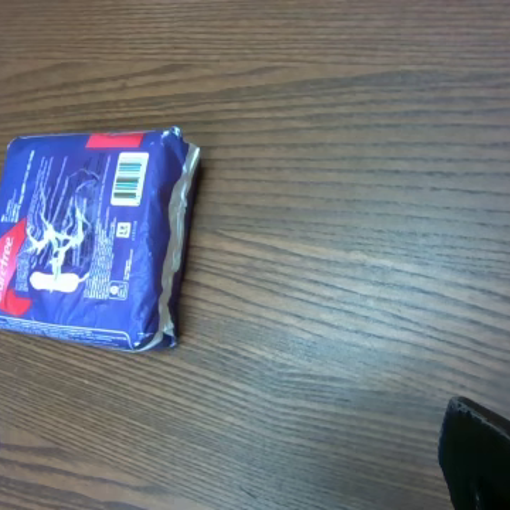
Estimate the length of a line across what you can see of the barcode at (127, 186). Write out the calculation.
Physical size ~ 3.2 cm
Edge pixels: (124, 205), (134, 153)
Apparent size = sqrt((134 - 124)**2 + (205 - 153)**2) = 53 px
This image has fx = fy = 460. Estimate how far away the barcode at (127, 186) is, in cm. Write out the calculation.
Distance = focal length * physical size / apparent size = 460 * 3.2 / 53 = 27.8 cm
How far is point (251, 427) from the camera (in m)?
0.27
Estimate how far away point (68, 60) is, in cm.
37.8
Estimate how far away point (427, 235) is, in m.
0.26
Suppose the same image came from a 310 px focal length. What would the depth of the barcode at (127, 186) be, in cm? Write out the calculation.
Distance = focal length * physical size / apparent size = 310 * 3.2 / 53 = 18.7 cm
